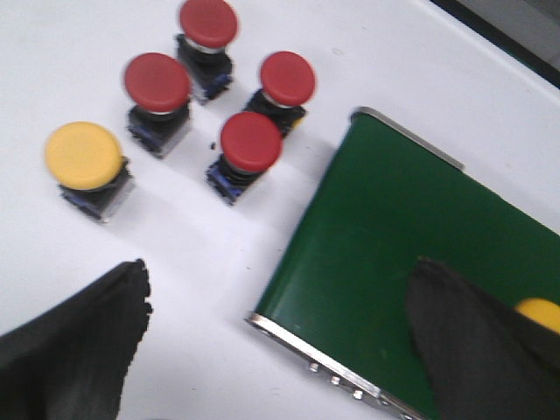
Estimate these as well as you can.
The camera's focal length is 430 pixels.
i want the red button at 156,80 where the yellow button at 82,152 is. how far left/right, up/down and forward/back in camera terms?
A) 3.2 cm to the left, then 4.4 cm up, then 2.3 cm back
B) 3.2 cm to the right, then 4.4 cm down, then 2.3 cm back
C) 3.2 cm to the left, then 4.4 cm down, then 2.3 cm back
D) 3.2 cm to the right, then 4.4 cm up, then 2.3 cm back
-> C
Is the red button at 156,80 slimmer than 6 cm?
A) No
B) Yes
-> B
